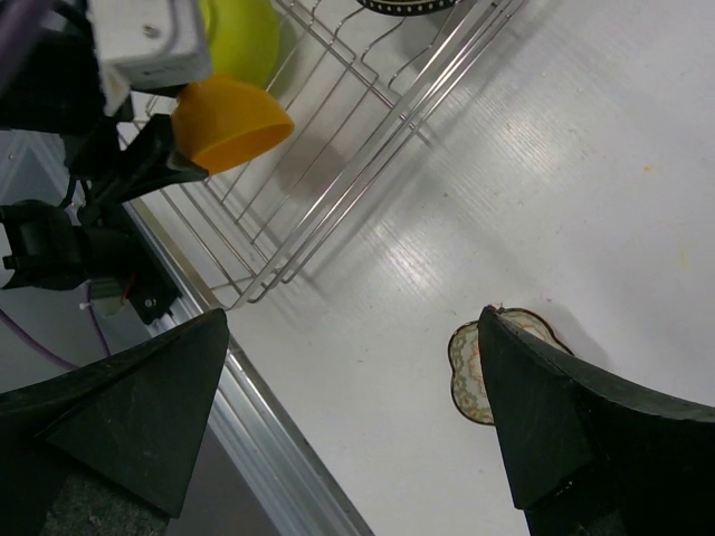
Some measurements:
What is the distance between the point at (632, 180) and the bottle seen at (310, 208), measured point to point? I can't answer that: there isn't a bottle in the photo.
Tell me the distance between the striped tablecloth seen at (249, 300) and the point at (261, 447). This image doesn't seem to have a striped tablecloth in it.
Locate the scalloped bowl with one point. (467, 380)
